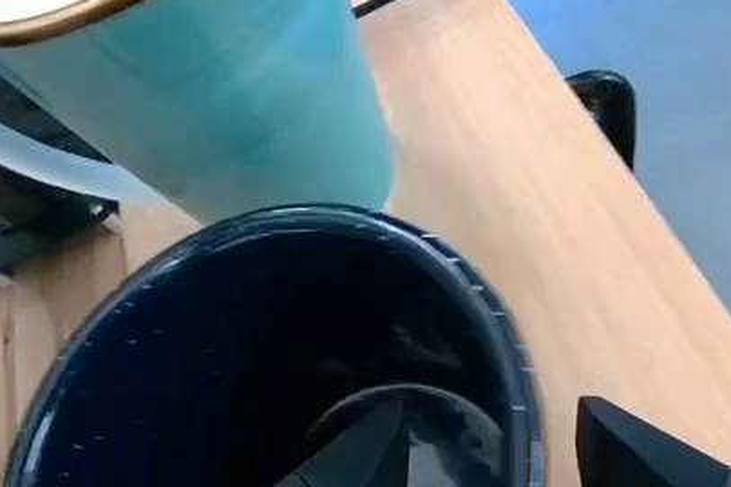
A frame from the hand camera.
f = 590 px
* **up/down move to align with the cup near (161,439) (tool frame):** Down: 1.5 centimeters
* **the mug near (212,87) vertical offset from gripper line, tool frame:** Up: 5.9 centimeters
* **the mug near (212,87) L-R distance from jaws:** Left: 7.0 centimeters
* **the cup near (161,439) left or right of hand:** Left
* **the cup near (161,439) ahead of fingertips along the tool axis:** 1.7 centimeters
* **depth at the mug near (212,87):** 14.9 centimeters
